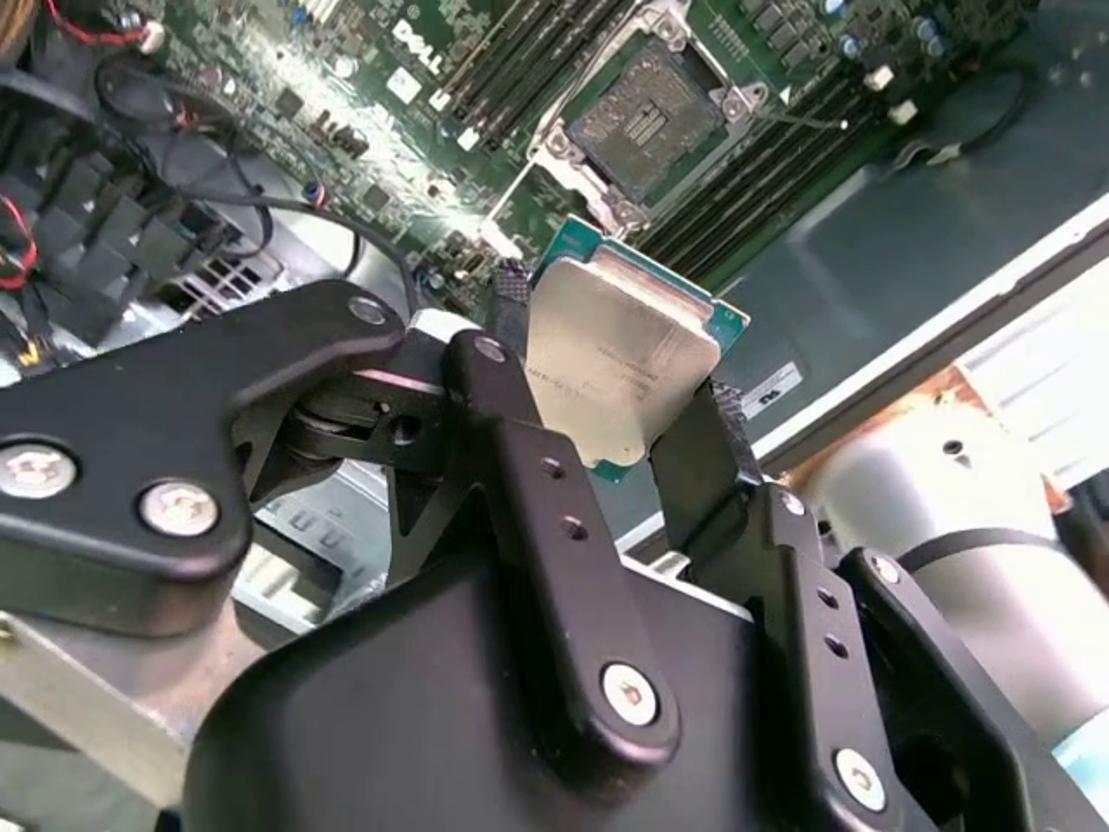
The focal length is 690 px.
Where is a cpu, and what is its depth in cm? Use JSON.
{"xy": [610, 364], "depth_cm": 14.8}
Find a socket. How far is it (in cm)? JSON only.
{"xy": [650, 122], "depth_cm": 33.0}
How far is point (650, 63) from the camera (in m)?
0.32
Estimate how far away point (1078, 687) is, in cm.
29.9
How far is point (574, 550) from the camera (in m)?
0.08
